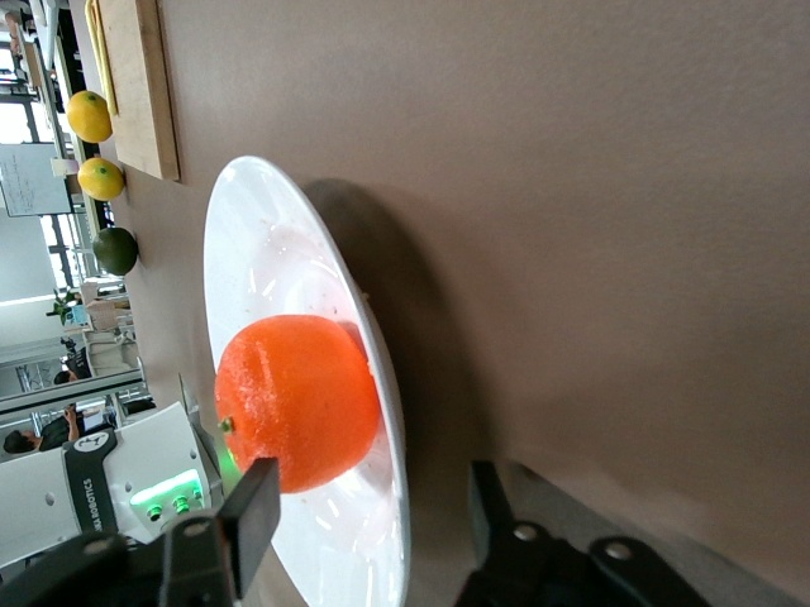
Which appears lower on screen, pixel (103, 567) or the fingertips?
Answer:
pixel (103, 567)
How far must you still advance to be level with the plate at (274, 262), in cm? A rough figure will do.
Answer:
10
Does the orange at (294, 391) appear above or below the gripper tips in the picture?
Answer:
above
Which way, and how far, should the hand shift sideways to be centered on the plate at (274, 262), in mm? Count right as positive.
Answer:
-58
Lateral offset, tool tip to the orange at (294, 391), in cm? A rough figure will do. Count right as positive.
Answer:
-3
